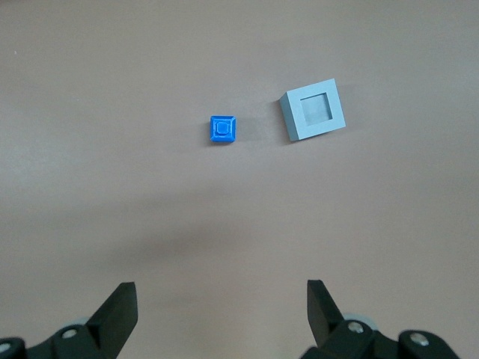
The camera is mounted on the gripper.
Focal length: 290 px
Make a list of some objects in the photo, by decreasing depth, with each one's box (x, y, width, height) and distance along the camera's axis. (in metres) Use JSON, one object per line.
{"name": "light blue square block", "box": [280, 79, 66, 62], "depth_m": 0.533}
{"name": "small blue cube", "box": [210, 115, 26, 27], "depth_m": 0.529}

